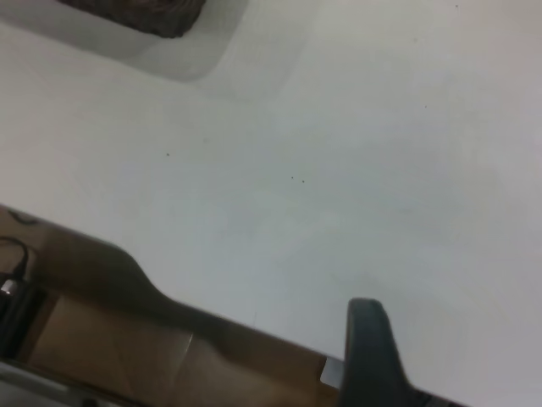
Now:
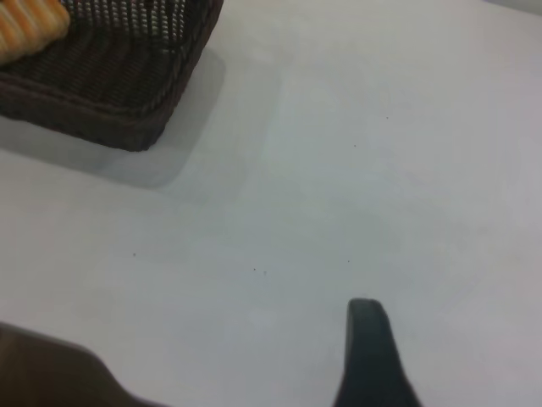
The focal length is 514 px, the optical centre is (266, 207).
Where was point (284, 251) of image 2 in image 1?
[324, 157]
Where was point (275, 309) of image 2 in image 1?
[311, 219]
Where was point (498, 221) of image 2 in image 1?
out of view
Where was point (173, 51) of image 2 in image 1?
out of view
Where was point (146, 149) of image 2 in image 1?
[180, 36]
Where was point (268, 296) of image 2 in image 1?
[305, 204]
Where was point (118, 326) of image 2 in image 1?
[151, 225]
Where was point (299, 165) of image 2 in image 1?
[348, 60]
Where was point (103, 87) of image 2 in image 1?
out of view
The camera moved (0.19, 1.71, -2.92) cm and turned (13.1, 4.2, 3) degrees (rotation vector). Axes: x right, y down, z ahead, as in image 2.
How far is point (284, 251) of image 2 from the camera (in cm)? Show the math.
Match in image 1: (324, 157)
Lens distortion: small
With the camera's turn undone = (324, 157) rotated by (-13.1, -4.2, -3) degrees = (286, 273)
Shift in y = 273 - 251 = 22 px
Pixels from centre = 273 - 207 = 66 px
Depth = (focal length * move down - pixels from centre * move ahead) / shift = (514 * 1.71 - 66 * (-2.92)) / 22 = (878.94 - (-192.72)) / 22 = 1071.66 / 22 = 48.7 cm
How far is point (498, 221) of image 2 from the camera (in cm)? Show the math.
Match in image 1: out of view, so can't triangulate
Estimated depth: about 51.9 cm
